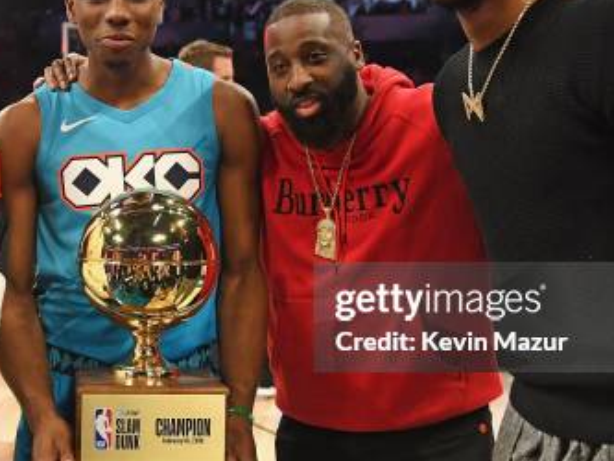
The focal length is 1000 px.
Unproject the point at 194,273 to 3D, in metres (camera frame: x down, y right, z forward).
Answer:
(0.08, -0.20, 1.79)

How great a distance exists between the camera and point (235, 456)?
1.76m

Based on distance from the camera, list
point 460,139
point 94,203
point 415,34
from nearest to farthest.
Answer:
1. point 460,139
2. point 94,203
3. point 415,34

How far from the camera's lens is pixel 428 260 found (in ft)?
6.57

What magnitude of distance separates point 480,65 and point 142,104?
76 centimetres

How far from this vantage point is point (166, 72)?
6.89 ft

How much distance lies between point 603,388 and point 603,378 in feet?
0.04

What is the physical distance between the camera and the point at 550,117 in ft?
4.61

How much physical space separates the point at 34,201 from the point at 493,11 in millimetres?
993

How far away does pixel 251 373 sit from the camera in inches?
77.7

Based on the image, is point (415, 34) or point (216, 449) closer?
point (216, 449)

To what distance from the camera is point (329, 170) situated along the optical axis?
204 cm

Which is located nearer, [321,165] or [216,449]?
[216,449]

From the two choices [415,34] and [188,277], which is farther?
[415,34]

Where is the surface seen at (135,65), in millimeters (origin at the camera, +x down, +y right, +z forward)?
(-340, -352, 2027)

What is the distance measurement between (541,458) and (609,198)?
38cm

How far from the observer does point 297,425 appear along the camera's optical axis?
2.06 m

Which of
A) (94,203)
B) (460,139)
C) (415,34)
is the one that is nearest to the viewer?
(460,139)

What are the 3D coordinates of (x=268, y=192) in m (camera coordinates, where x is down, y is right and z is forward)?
(-0.08, -0.08, 2.08)

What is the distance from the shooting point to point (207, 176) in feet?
6.68

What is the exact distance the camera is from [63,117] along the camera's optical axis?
6.60 ft

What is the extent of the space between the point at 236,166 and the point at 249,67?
14.9 m

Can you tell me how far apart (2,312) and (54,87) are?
49cm
